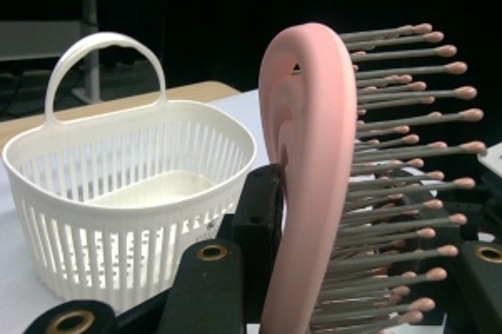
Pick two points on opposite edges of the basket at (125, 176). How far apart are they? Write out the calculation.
True size ~ 15.5 cm
Edge pixels: (37, 269), (174, 101)
Size in the image = sqrt((174 - 37)**2 + (269 - 101)**2) = 217 px
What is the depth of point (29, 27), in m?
1.431
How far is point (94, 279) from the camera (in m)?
0.220
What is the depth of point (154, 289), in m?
0.242
